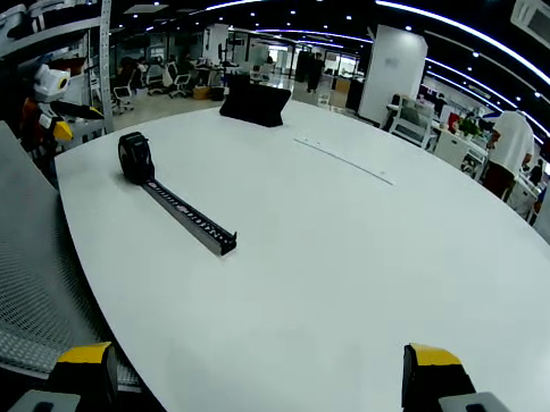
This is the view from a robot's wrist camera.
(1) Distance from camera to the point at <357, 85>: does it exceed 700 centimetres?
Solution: No.
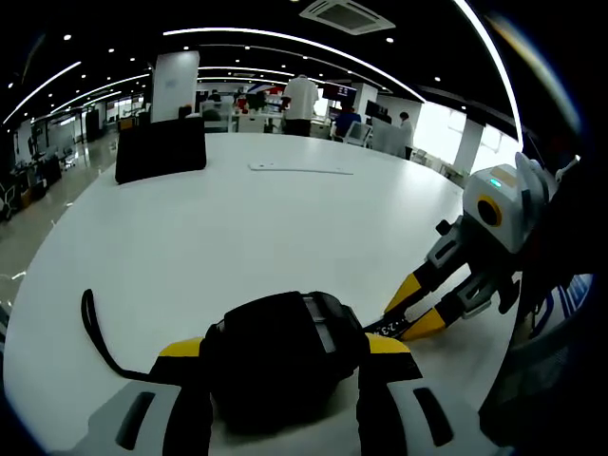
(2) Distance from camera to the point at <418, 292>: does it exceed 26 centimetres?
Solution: No.
